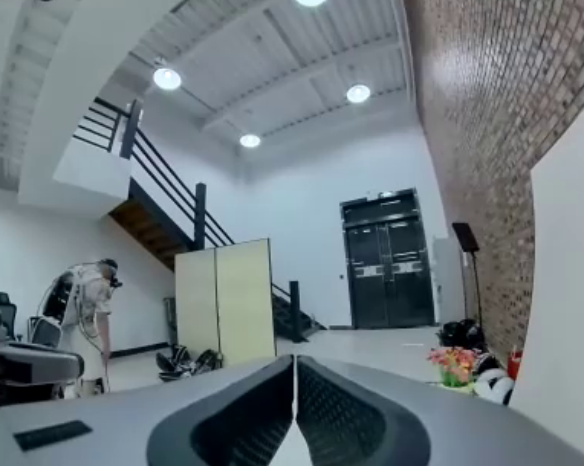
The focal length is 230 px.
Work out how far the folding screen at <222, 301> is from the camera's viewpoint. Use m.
3.04 m.
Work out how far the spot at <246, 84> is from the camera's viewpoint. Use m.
5.13 m.
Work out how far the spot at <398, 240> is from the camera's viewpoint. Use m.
5.20 m.
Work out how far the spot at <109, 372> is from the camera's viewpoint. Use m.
2.47 m.
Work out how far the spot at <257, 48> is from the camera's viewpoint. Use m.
4.18 m.
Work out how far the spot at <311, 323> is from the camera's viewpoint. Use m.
5.52 m.
